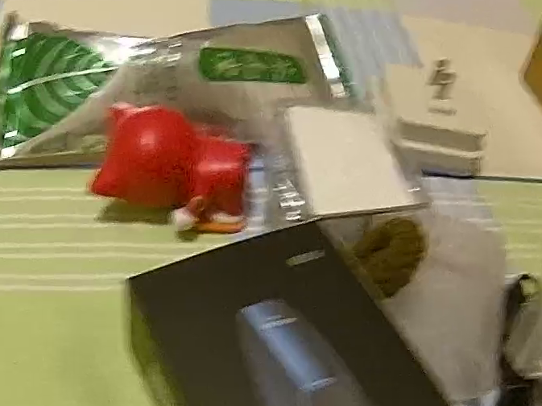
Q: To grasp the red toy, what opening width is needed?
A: 1.5 inches or so.
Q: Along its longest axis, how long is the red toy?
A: Estimated 2.5 inches.
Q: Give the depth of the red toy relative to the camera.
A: That's 9.9 inches.
